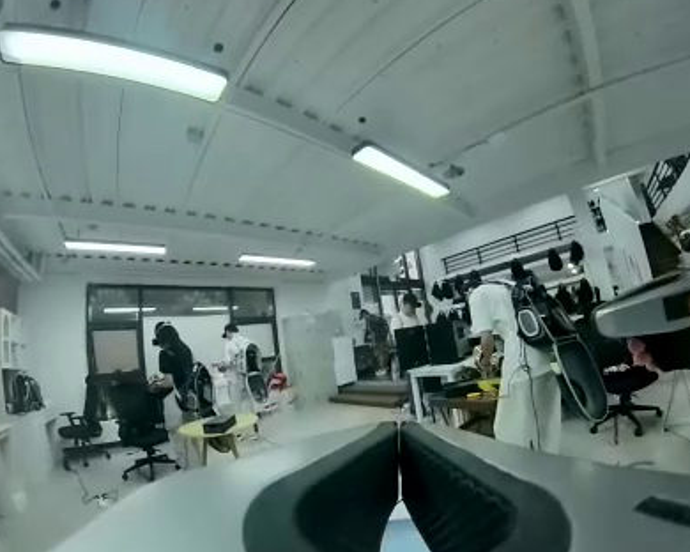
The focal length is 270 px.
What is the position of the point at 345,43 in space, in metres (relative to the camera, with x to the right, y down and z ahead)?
(-0.052, -1.426, 1.373)

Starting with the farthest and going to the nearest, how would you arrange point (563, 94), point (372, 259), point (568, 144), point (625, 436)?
1. point (372, 259)
2. point (568, 144)
3. point (563, 94)
4. point (625, 436)

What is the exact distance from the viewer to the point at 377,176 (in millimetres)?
2816

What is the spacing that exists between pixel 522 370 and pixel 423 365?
5.298ft

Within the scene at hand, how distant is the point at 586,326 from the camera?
1.843 m

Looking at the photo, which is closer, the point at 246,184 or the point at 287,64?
the point at 287,64

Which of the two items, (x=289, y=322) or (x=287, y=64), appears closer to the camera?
(x=287, y=64)

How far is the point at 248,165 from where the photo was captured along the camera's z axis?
244.6cm

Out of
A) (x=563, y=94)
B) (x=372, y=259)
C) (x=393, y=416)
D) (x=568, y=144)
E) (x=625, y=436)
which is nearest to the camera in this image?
(x=625, y=436)

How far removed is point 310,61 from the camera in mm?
1484

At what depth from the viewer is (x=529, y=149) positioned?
7.715 ft

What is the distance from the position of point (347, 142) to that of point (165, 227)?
2271 millimetres

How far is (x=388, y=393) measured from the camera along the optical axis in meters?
4.354

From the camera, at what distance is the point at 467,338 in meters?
2.901

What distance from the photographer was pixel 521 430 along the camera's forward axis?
1.184 meters

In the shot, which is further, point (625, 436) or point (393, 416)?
point (393, 416)

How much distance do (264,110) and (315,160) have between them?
87.0 centimetres

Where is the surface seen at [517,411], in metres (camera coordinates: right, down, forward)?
(0.966, 0.786, 1.220)

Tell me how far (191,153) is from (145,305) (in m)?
3.336

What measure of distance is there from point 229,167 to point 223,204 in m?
0.710

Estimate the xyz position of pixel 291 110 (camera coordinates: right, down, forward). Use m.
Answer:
(-0.431, -1.219, 1.842)

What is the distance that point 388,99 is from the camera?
182.8 cm

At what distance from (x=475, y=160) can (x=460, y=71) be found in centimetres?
124.5
